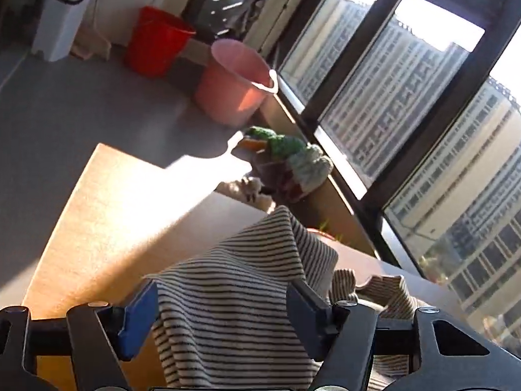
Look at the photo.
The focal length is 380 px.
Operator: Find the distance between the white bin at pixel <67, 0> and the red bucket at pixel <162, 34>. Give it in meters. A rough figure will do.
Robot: approx. 0.6 metres
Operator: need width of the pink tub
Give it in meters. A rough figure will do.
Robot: approx. 0.4 metres
